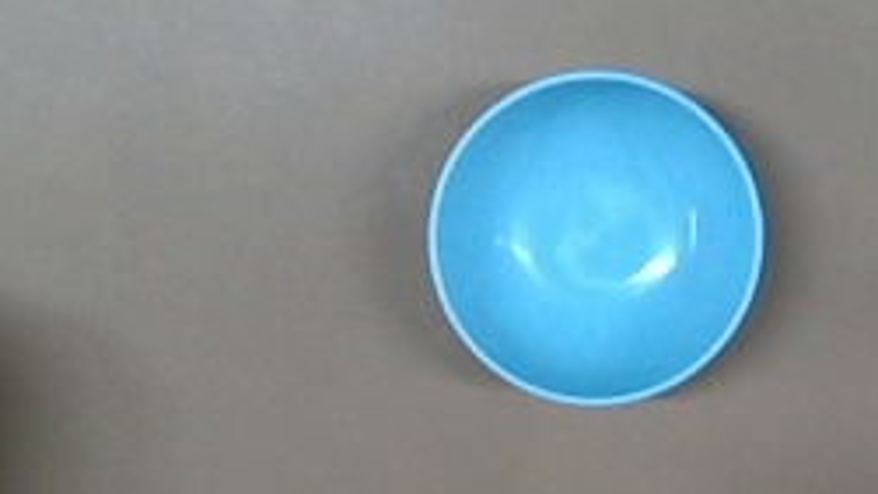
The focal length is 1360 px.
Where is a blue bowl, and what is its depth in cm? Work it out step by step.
Position in the image: (599, 225)
Edge pixels: (596, 71), (596, 404)
Size in pixels = 404 - 71 = 333 px
Actual size ≈ 13.5 cm
Distance from the camera = focal length * actual size / size in pixels = 1360 * 13.5 / 333 = 55.1 cm
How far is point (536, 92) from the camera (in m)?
0.54
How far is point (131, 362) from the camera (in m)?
0.63
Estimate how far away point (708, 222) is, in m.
0.57
